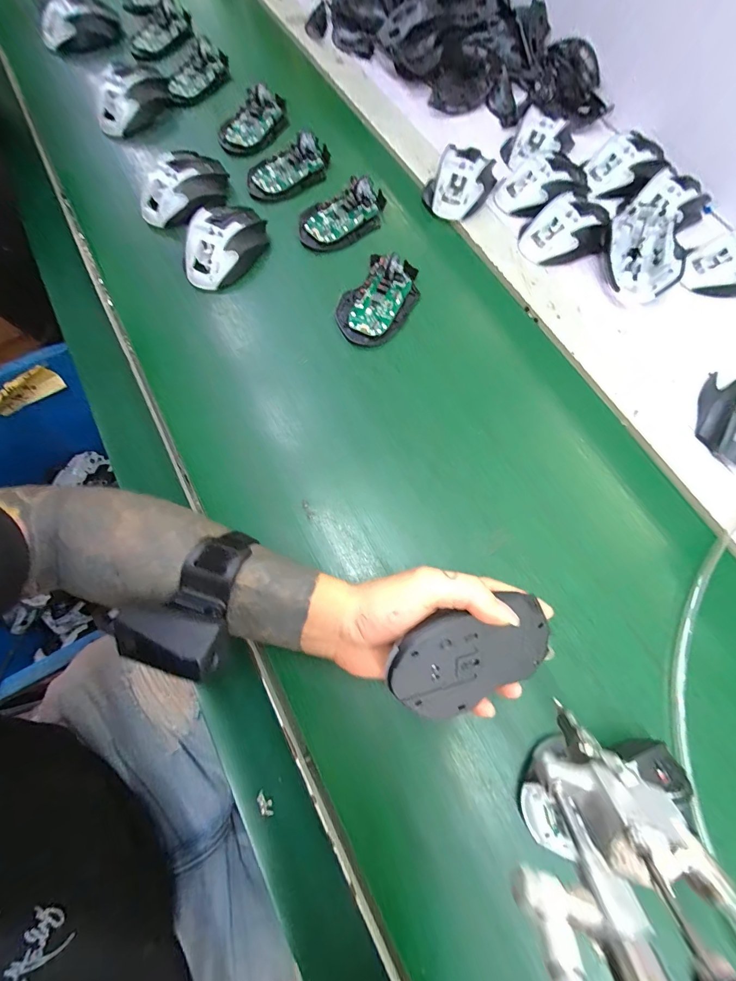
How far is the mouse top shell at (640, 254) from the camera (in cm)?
42.0
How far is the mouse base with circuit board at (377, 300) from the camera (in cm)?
40.5
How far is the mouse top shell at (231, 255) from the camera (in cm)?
42.0
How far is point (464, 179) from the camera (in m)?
0.439
